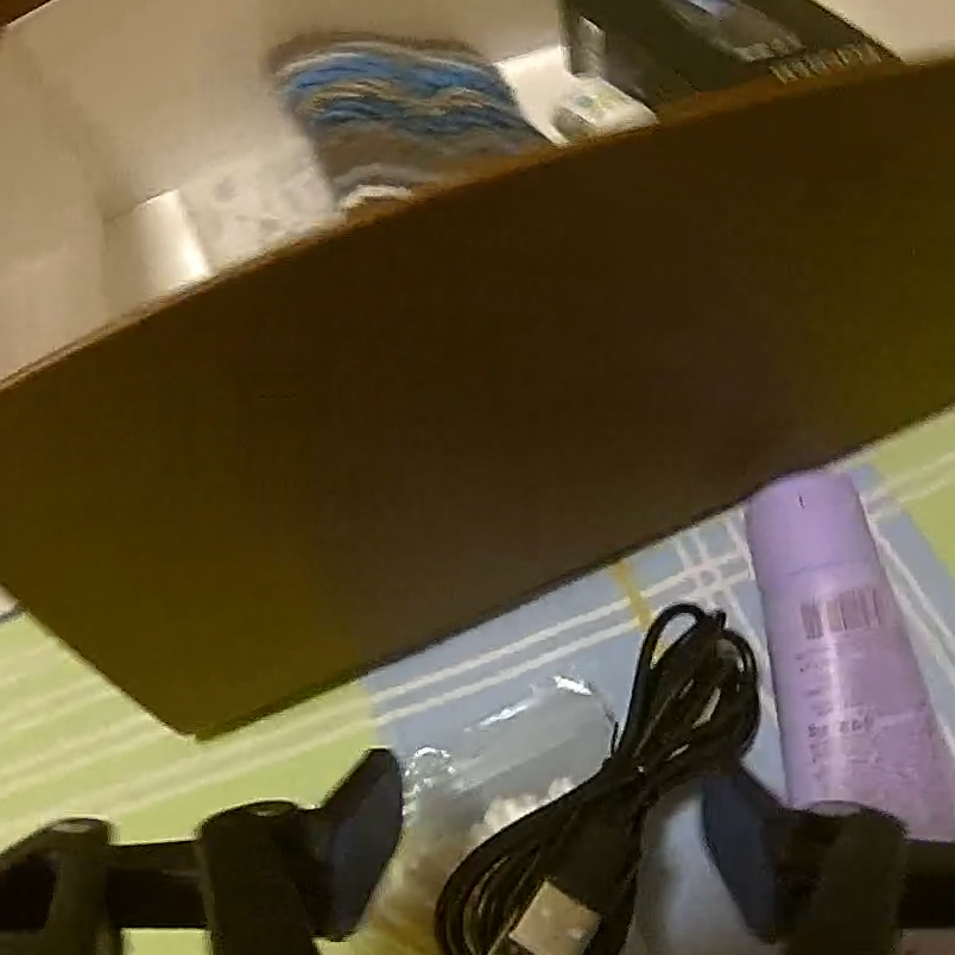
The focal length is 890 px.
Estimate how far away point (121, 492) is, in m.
0.13
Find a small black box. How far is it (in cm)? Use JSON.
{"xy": [693, 23], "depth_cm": 26.8}
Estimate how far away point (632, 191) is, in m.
0.13
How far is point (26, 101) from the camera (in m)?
0.24
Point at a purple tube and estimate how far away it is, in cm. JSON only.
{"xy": [864, 741], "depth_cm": 17.0}
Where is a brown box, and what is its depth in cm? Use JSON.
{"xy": [251, 484], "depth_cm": 14.2}
